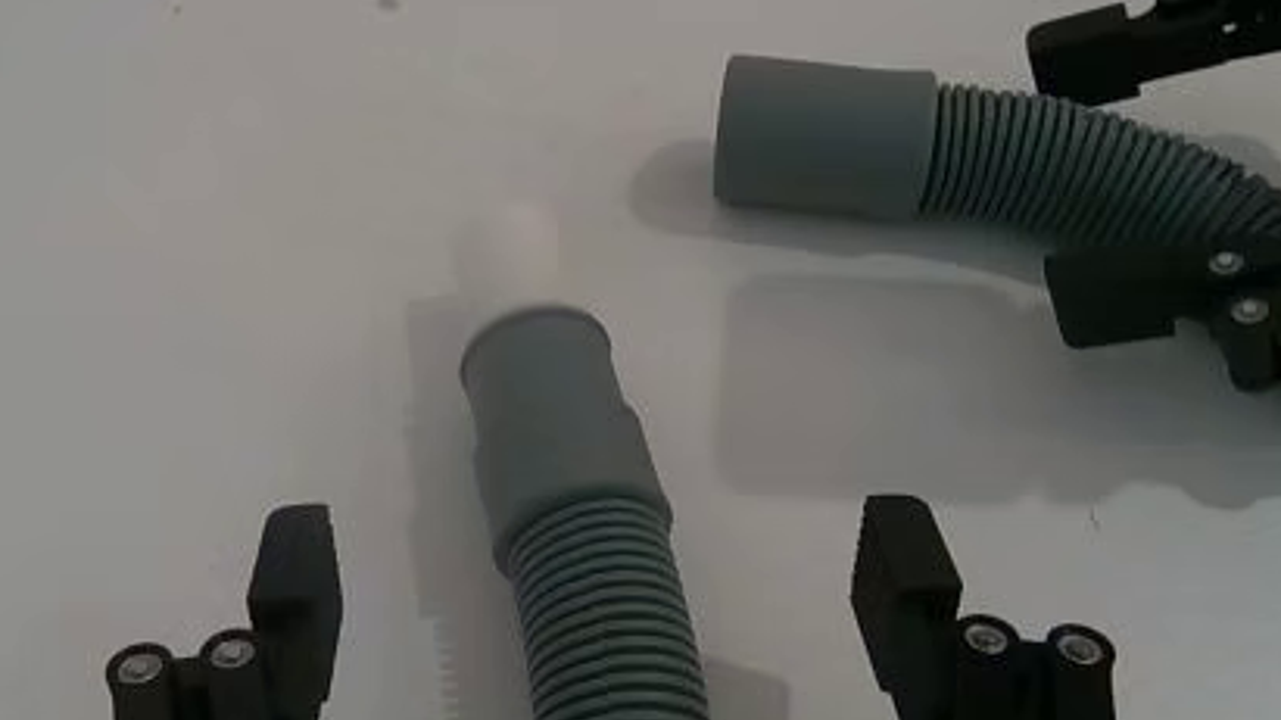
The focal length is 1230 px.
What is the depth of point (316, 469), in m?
0.172
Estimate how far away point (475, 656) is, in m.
0.158
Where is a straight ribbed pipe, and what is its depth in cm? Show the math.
Position in the image: (575, 553)
Opposite edges: (504, 572), (672, 539)
Span in pixels = sqrt((672 - 504)^2 + (572 - 539)^2) = 171 px
Physical span ≈ 2.2 cm
Distance from the camera = focal length * physical span / span in pixels = 1230 * 2.2 / 171 = 15.8 cm
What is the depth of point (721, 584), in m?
0.165
